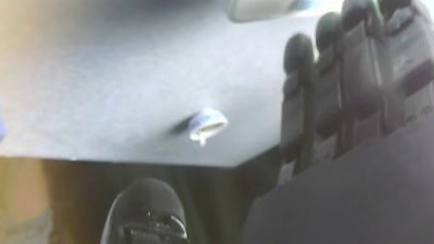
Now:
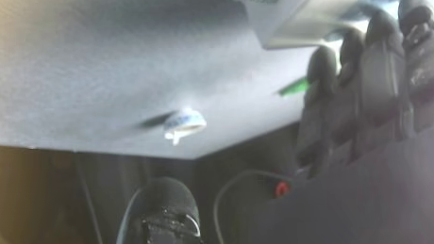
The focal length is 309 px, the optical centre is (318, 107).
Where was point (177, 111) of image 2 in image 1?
[199, 112]
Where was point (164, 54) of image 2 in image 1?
[164, 49]
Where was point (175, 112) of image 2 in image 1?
[196, 113]
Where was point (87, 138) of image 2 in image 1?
[121, 146]
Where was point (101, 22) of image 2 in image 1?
[94, 19]
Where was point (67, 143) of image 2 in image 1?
[105, 153]
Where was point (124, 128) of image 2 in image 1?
[153, 134]
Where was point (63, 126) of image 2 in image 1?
[95, 135]
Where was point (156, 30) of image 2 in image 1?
[148, 24]
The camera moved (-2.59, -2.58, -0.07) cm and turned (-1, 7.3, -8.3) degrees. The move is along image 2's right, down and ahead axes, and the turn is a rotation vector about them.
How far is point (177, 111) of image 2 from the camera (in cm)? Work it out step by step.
Match in image 1: (199, 112)
Lens distortion: small
With the camera's turn undone = (199, 112) rotated by (1, -7.3, 8.3) degrees = (152, 86)
Shift in x = 152 − 177 = -25 px
Pixels from centre = 152 − 318 = -166 px
Depth = (focal length × move right − pixels from centre × move ahead) ÷ shift = (309 × (-2.59) − (-166) × (-0.07)) ÷ (-25) = (-800.31 − 11.62) ÷ (-25) = -811.93 ÷ (-25) = 32.5 cm
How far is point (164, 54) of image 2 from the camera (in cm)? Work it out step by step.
Match in image 1: (164, 49)
Lens distortion: small
With the camera's turn undone = (164, 49) rotated by (1, -7.3, 8.3) degrees = (122, 12)
Shift in x = 122 − 164 = -42 px
Pixels from centre = 122 − 318 = -196 px
Depth = (focal length × move right − pixels from centre × move ahead) ÷ shift = (309 × (-2.59) − (-196) × (-0.07)) ÷ (-42) = (-800.31 − 13.72) ÷ (-42) = -814.03 ÷ (-42) = 19.4 cm
